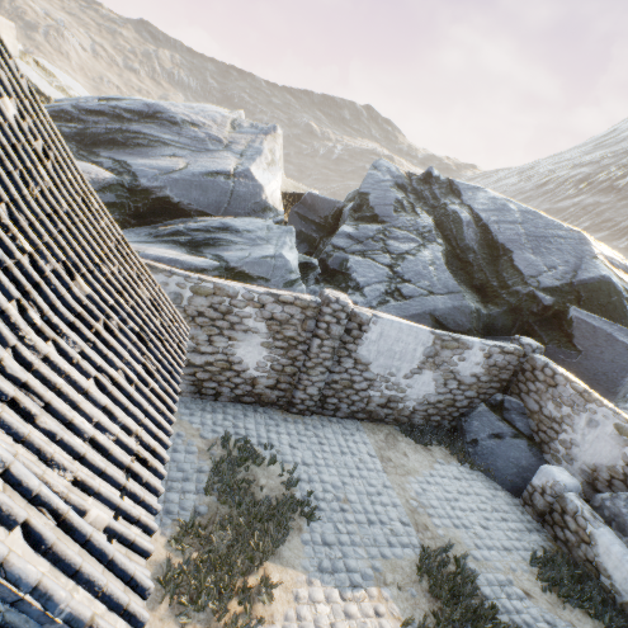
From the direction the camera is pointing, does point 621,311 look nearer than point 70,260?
No

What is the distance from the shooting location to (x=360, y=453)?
31.3ft

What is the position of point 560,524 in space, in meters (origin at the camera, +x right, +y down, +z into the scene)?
(5.47, 4.70, 8.60)

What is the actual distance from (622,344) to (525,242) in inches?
204

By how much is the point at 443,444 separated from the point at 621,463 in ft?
13.1

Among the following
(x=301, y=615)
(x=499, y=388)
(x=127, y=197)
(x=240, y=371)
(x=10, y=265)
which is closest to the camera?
(x=10, y=265)

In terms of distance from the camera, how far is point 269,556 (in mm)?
6060

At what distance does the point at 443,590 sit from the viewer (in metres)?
6.35

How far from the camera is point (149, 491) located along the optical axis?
10.2ft

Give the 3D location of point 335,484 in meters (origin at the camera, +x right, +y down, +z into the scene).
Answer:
(0.46, 3.60, 8.26)

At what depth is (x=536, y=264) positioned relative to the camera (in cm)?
1444

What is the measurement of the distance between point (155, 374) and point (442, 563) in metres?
6.16

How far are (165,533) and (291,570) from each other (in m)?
2.05

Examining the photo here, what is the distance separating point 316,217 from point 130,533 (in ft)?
62.9

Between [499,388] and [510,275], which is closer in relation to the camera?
[499,388]

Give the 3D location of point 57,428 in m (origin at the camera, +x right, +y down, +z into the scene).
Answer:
(-1.67, 0.75, 2.62)

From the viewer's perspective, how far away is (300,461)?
862 centimetres

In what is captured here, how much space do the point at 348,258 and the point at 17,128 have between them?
38.7 feet

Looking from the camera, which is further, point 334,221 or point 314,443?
point 334,221

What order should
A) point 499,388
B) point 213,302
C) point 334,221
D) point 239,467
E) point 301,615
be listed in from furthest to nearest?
point 334,221 → point 499,388 → point 213,302 → point 239,467 → point 301,615

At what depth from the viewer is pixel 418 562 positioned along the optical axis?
21.7ft

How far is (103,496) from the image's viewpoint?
8.65 feet

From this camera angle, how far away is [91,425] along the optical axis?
2.99m
